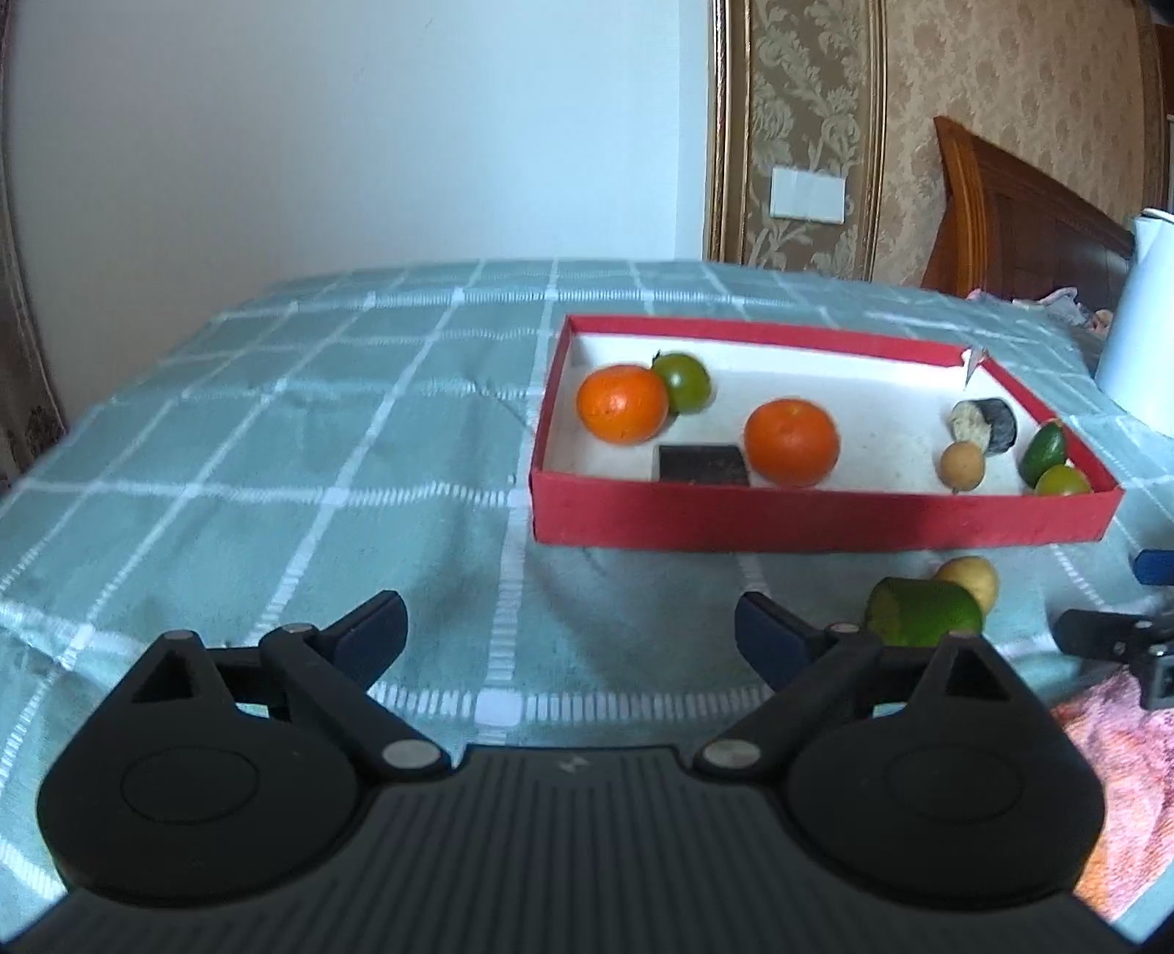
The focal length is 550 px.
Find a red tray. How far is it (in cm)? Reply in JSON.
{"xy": [596, 494], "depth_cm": 19.4}
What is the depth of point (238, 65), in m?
0.56
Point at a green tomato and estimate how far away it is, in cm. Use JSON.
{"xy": [687, 379], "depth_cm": 28.5}
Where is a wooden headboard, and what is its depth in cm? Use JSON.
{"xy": [992, 194], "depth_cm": 88.0}
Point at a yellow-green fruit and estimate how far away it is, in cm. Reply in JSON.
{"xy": [972, 574], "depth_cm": 15.8}
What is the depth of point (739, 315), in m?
0.48
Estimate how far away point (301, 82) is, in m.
0.62
